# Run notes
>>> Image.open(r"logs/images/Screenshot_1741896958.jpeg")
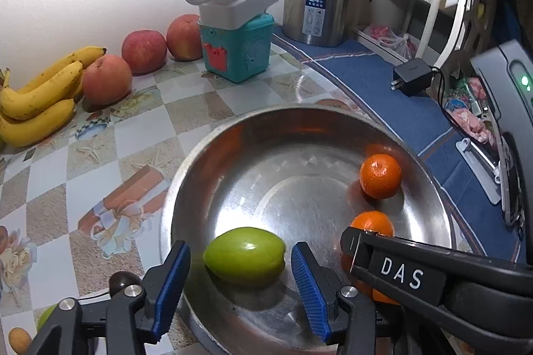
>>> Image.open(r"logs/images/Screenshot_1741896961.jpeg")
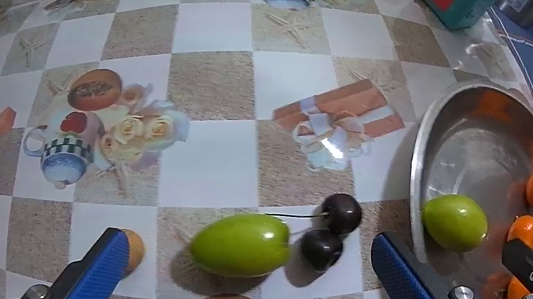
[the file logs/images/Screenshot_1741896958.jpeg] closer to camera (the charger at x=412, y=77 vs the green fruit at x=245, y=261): The green fruit
